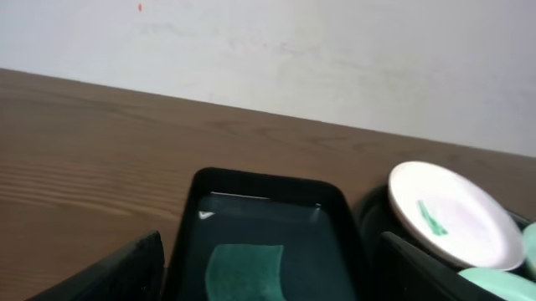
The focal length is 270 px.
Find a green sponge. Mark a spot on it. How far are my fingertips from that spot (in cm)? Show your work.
Where the fingertips would meet: at (267, 246), depth ≈ 9.5 cm
Green sponge: at (243, 270), depth ≈ 24.0 cm
Forward = object depth - fingertip depth = 24.0 - 9.5 = 14.5 cm
Right of the fingertips ≈ -2.3 cm
Down from the fingertips ≈ 7.2 cm
Distance = sqrt(forward^2 + right^2 + down^2) = sqrt(14.5^2 + (-2.3)^2 + 7.2^2) = 16.4 cm
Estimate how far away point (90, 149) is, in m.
0.39
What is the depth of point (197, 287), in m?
0.24
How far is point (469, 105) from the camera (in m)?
0.64
